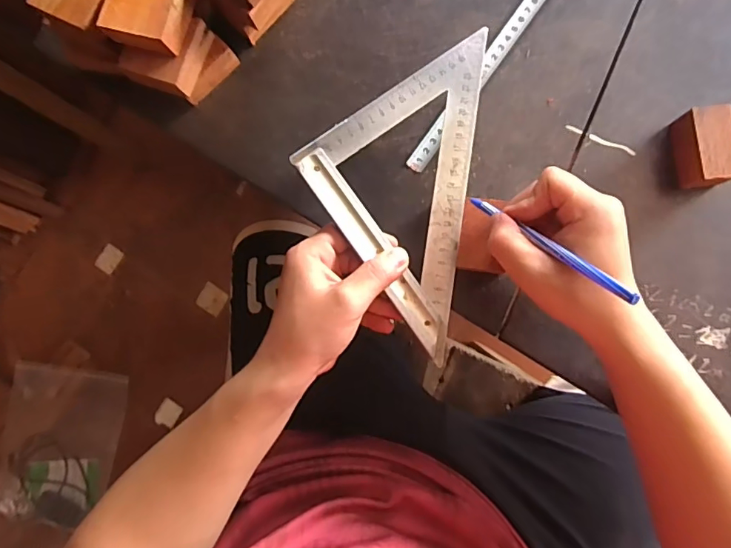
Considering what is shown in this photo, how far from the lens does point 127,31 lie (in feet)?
1.145

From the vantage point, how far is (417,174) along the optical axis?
41.0 centimetres

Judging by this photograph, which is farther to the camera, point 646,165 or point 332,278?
point 646,165

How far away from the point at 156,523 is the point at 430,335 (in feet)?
0.767

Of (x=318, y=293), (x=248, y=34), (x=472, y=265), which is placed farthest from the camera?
(x=248, y=34)

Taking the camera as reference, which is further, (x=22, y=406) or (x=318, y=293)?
(x=22, y=406)

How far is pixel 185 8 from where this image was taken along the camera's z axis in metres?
0.365

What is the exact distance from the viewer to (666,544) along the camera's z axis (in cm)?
36.5

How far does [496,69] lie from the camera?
0.406 m

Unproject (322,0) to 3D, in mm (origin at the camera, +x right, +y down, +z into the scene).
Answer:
(-39, -250, 424)

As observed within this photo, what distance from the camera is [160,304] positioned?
4.289 ft

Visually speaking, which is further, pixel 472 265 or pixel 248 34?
pixel 248 34

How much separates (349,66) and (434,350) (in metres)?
0.255

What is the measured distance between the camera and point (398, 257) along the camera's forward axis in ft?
1.174

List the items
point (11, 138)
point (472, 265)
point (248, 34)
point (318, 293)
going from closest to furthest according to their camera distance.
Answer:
point (318, 293), point (472, 265), point (248, 34), point (11, 138)

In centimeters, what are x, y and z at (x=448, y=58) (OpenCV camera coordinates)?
(6.6, -17.4, 37.8)

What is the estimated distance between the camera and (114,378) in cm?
131.5

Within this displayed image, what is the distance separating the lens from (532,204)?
32.4 centimetres

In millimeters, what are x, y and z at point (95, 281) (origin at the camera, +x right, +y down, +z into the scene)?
(-736, 16, 1326)

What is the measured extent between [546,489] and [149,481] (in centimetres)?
37.8

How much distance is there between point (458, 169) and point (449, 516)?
286mm

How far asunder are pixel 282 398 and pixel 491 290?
18.5 cm

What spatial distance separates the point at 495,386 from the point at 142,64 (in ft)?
1.804
